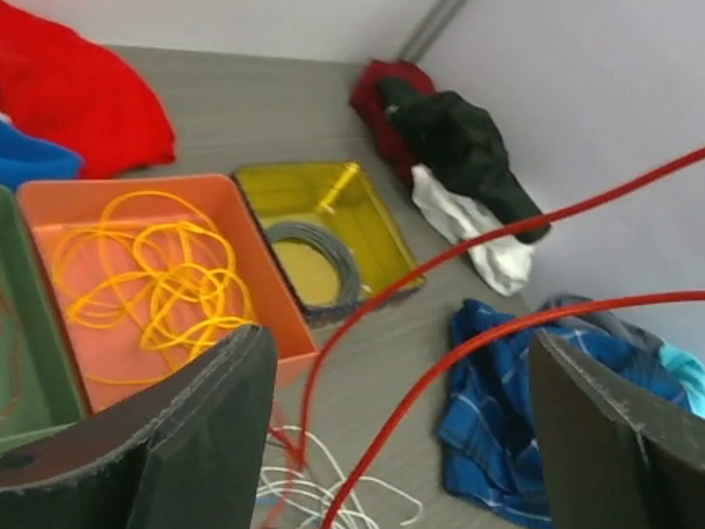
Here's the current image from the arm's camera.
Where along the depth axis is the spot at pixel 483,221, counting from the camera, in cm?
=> 78.7
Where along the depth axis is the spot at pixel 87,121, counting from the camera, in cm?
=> 58.0
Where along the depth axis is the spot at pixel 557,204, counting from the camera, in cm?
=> 85.8
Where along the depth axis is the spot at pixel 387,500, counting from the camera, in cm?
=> 57.3
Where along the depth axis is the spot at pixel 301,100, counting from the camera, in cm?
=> 84.3
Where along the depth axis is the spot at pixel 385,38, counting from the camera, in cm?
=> 94.8
